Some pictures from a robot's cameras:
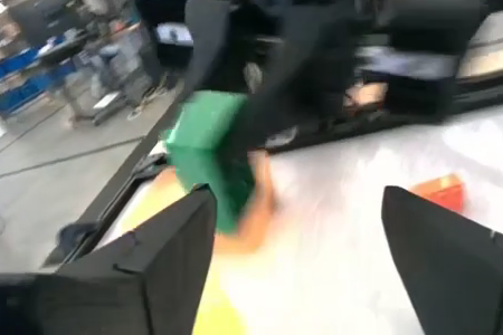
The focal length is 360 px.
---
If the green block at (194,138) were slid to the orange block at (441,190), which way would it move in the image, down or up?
down
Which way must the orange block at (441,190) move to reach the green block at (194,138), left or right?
left
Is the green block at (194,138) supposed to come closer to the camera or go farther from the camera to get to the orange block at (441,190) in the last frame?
farther
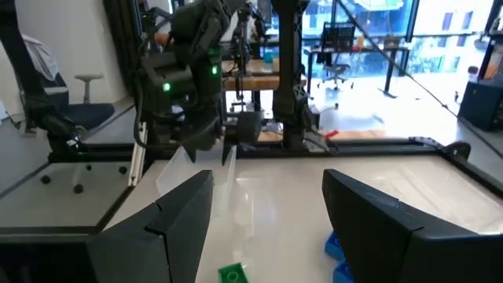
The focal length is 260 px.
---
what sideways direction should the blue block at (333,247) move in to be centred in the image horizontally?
left
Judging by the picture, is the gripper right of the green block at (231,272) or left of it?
right
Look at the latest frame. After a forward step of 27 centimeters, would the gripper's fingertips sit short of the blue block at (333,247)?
no
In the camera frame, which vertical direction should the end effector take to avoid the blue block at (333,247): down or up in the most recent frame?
up
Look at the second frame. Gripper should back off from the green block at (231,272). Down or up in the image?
up
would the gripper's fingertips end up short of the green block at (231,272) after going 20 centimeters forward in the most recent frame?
no
